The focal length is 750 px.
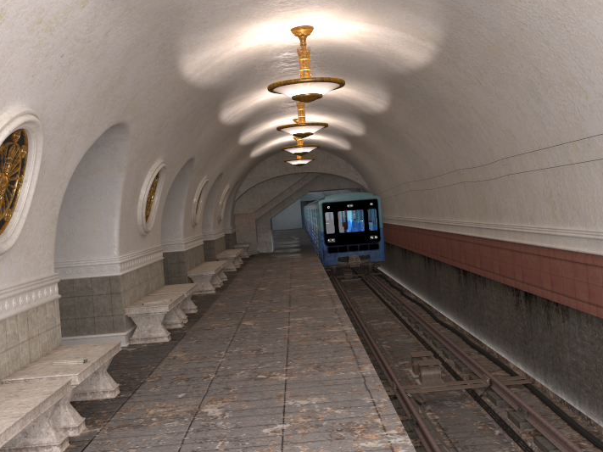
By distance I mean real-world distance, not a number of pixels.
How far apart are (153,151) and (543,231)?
18.6 feet

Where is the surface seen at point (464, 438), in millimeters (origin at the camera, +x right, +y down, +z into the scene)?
(1909, 2493, 8817)

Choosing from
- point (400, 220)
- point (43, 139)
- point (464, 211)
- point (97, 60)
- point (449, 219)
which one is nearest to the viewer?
point (43, 139)

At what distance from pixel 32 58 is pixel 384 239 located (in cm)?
2205

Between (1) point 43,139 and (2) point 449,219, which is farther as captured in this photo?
(2) point 449,219

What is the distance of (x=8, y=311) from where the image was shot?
6347 mm

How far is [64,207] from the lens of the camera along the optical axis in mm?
10254

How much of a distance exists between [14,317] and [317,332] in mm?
4612

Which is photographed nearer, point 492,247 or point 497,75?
point 497,75

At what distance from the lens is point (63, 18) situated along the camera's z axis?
5.57 m

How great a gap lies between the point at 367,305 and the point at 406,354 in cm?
713

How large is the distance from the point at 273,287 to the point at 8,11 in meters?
12.4

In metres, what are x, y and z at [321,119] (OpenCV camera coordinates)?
(0.53, -2.76, 19.33)

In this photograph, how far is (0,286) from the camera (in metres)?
6.24

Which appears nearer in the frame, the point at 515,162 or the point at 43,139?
the point at 43,139

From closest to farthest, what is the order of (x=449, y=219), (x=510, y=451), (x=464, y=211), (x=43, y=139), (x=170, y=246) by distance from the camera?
(x=43, y=139) < (x=510, y=451) < (x=464, y=211) < (x=449, y=219) < (x=170, y=246)

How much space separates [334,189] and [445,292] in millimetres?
15382

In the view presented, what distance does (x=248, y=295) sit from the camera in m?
15.5

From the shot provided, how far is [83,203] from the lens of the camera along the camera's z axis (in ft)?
33.6

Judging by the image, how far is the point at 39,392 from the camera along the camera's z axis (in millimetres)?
5539

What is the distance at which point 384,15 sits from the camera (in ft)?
28.6

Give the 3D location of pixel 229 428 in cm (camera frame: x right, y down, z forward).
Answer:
(-57, 160, 599)

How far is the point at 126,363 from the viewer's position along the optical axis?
9.11 metres
